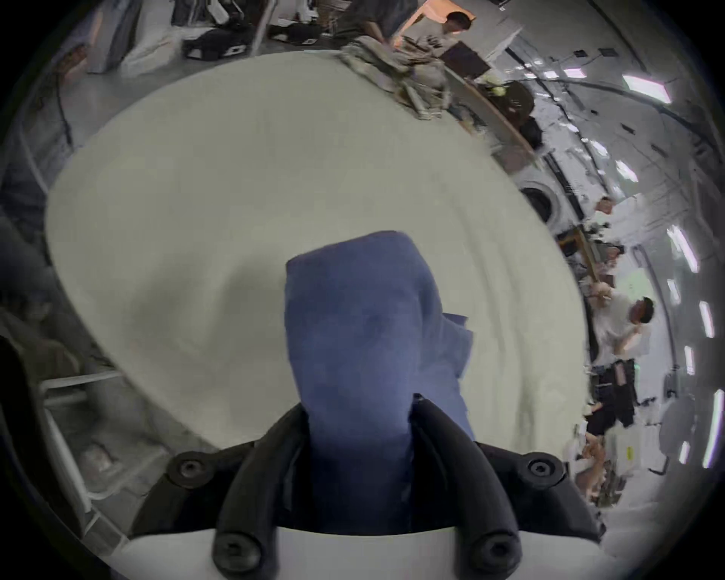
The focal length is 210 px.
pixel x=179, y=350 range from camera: 12.5 centimeters
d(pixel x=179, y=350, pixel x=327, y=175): 24.0 centimeters
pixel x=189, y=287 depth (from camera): 13.9 centimeters
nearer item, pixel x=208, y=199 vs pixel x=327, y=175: pixel x=208, y=199
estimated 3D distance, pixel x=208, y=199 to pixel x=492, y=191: 65.8 centimeters
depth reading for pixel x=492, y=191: 50.6 centimeters
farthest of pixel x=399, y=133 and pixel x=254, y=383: pixel x=399, y=133
